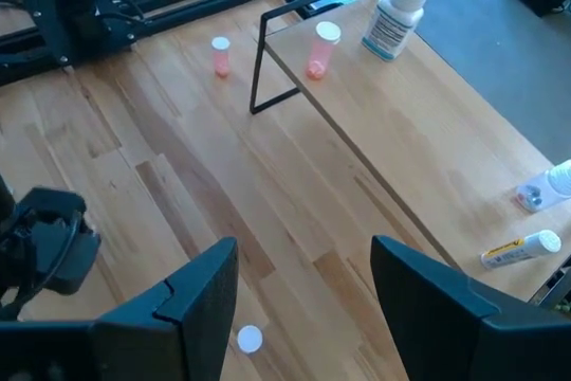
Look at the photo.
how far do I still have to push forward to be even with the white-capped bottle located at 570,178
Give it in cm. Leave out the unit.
21.4
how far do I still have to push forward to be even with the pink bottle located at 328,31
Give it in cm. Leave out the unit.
33.1
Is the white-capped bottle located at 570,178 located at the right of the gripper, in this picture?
Yep
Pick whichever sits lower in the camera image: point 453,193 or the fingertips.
The fingertips
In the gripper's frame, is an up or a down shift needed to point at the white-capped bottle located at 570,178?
down
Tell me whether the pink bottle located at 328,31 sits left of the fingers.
Nope
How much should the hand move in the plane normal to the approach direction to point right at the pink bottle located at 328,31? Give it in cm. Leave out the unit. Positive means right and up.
4.6, 9.0
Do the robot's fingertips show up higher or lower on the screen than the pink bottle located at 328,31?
Lower
